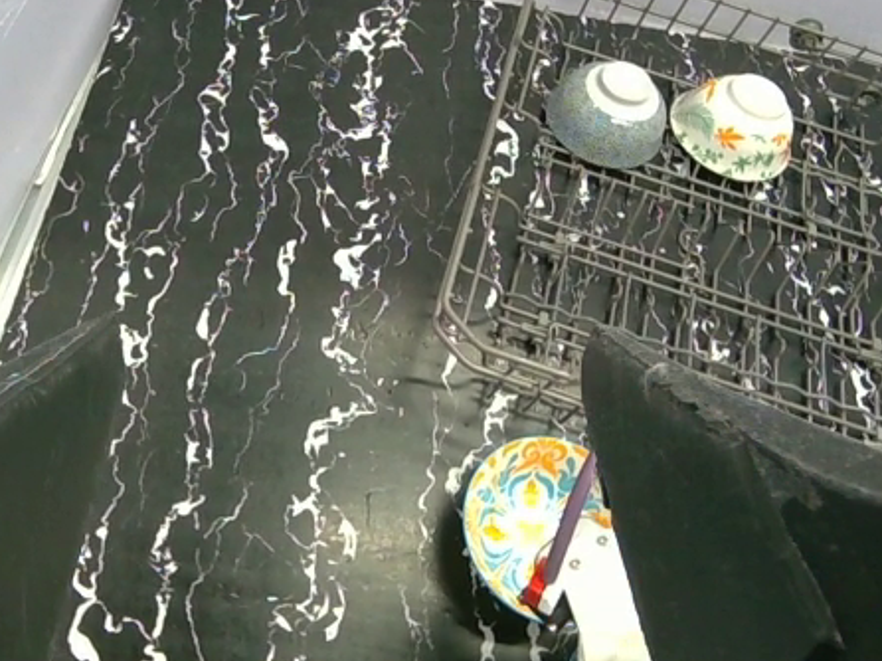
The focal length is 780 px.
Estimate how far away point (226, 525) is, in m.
0.536
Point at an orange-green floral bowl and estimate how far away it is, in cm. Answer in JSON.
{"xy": [521, 487], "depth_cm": 55.9}
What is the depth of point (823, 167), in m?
0.770
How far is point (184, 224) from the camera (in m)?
0.652
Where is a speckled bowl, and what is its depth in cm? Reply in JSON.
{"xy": [604, 111], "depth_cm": 70.3}
